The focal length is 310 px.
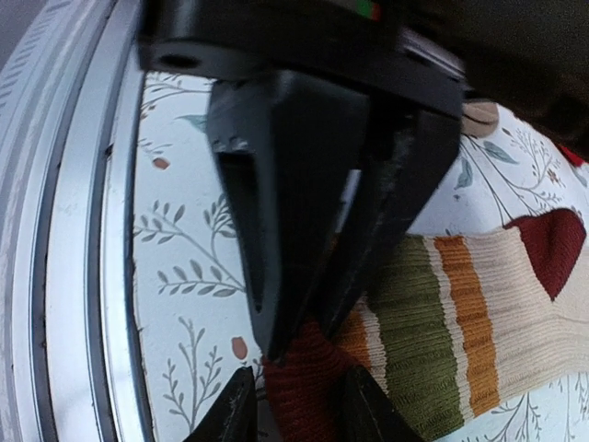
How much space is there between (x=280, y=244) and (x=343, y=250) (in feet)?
0.075

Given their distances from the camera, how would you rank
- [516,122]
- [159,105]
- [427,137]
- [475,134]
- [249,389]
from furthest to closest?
1. [516,122]
2. [475,134]
3. [159,105]
4. [249,389]
5. [427,137]

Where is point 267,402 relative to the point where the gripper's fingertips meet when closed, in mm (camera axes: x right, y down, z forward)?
(-11, 13, 5)

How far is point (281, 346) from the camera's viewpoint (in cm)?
8.5

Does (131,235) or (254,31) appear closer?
(254,31)

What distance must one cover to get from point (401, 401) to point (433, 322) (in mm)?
33

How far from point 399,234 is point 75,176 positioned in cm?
14.2

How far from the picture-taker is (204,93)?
0.156 meters

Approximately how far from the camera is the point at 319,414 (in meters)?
0.085

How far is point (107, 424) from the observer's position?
84 millimetres

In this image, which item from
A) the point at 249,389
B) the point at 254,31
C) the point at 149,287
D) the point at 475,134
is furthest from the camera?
the point at 475,134

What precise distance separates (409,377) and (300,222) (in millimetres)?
76

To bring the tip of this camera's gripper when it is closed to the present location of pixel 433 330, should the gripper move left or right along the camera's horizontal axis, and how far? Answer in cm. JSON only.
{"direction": "right", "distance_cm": 5.1}

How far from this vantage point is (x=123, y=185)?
126 mm

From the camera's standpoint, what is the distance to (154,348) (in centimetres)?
10.0

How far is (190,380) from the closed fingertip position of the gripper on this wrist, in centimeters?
4.0

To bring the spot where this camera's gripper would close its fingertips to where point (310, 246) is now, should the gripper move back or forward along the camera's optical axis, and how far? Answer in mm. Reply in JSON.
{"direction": "back", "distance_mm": 27}

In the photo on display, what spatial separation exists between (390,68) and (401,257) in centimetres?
8.1

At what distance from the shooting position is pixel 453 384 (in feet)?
0.318

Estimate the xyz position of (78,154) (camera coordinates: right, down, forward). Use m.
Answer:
(-0.109, -0.032, 0.129)

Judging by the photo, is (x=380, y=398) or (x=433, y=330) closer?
(x=380, y=398)

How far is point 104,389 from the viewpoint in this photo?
0.295ft

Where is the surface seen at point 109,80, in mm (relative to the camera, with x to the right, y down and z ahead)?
(-112, -83, 153)

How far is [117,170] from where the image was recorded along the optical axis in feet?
0.421

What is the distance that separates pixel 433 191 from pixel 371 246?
0.021m

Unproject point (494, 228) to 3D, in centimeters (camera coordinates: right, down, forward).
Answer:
(10.5, 0.5, 14.3)

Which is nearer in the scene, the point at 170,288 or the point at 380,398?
the point at 380,398
